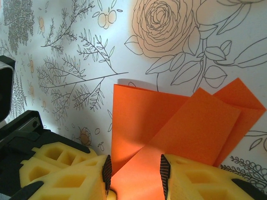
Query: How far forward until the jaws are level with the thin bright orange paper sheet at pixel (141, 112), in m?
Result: About 0.014 meters
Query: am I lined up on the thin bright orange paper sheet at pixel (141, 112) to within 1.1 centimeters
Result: No
